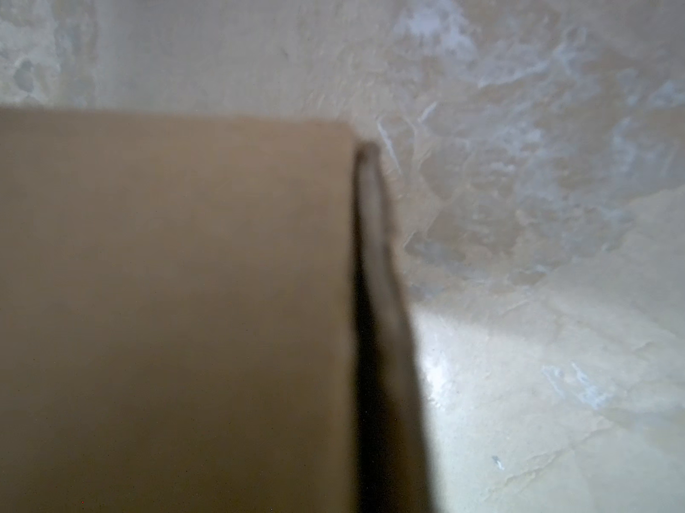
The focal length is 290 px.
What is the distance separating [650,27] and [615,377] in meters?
0.11

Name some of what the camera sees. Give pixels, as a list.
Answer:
- cardboard (144,311)

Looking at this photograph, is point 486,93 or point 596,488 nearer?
point 486,93

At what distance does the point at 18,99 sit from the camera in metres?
0.14

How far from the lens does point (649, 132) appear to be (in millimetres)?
88

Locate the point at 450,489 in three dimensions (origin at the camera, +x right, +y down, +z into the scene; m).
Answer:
(0.050, 0.102, 0.138)

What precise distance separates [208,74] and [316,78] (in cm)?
4.5

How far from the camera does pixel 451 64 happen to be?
0.09 m

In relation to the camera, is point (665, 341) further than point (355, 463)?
Yes

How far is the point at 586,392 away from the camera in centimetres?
11.2

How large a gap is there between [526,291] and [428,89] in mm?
76

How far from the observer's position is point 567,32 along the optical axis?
3.38 inches

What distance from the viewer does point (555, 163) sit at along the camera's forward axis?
9.5 cm

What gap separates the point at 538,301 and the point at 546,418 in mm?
48

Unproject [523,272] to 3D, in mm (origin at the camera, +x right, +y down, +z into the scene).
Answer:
(65, 5, 106)

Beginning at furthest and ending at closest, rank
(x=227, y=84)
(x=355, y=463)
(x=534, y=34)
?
(x=227, y=84), (x=534, y=34), (x=355, y=463)

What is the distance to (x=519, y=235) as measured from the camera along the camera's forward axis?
10.3 cm

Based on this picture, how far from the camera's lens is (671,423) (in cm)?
10.8
